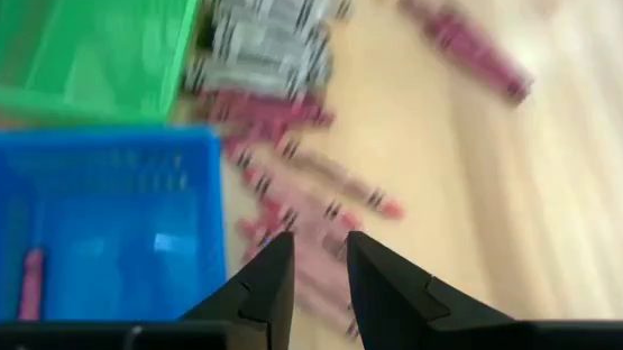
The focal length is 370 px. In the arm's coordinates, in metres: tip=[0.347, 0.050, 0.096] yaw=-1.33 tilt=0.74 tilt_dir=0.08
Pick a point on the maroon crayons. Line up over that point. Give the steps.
Maroon crayons: pixel (320, 218)
Going straight down, the gripper lands at: (281, 280)
Gap right in the image ≈ 0.022 m
Gap up in the image ≈ 0.036 m
Image right, in the arm's axes = (cos(yaw), sin(yaw)) = (cos(-1.33), sin(-1.33)) = (0.238, -0.971)
Image up, in the arm's axes = (-sin(yaw), cos(yaw)) = (0.971, 0.238)
Move = gap right × image right + gap up × image up = 0.022 × (0.238, -0.971) + 0.036 × (0.971, 0.238) = (0.040, -0.013) m
New position = tip + move = (0.347, 0.050) + (0.040, -0.013) = (0.387, 0.037) m
Length of the move = √(0.040² + (-0.013)²) = 0.042 m
Lined up to begin with (within 0.02 m)? 0.042 ≥ 0.02, so no
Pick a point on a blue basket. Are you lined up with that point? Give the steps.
Blue basket: pixel (80, 224)
Going straight down, the gripper lands at: (281, 280)
Gap right in the image ≈ -0.110 m
Gap up in the image ≈ 0.026 m
Image right, in the arm's axes = (cos(yaw), sin(yaw)) = (cos(-1.33), sin(-1.33)) = (0.238, -0.971)
Image up, in the arm's axes = (-sin(yaw), cos(yaw)) = (0.971, 0.238)
Move = gap right × image right + gap up × image up = -0.110 × (0.238, -0.971) + 0.026 × (0.971, 0.238) = (-0.001, 0.113) m
New position = tip + move = (0.347, 0.050) + (-0.001, 0.113) = (0.346, 0.163) m
Length of the move = √((-0.001)² + 0.113²) = 0.113 m
Lined up (within 0.02 m)? 0.113 ≥ 0.02, so no
